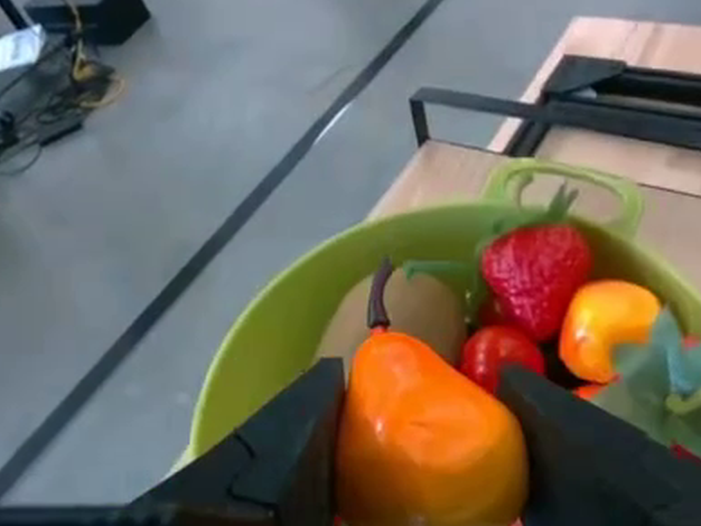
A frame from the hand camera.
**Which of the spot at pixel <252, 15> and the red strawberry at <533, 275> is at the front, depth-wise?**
The nearer to the camera, of the spot at pixel <252, 15> and the red strawberry at <533, 275>, is the red strawberry at <533, 275>.

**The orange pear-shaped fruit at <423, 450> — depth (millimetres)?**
The orange pear-shaped fruit at <423, 450> appears at a camera distance of 83 millimetres.

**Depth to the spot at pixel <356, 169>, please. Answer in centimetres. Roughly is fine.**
The distance between the lens and the spot at pixel <356, 169> is 196 centimetres.

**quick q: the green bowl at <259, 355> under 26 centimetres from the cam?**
Yes.

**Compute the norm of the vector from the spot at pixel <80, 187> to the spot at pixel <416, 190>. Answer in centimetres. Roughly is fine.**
The Euclidean distance from the spot at pixel <80, 187> to the spot at pixel <416, 190> measures 226 centimetres.

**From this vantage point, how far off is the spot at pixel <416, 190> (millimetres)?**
The distance between the lens and the spot at pixel <416, 190> is 328 millimetres.

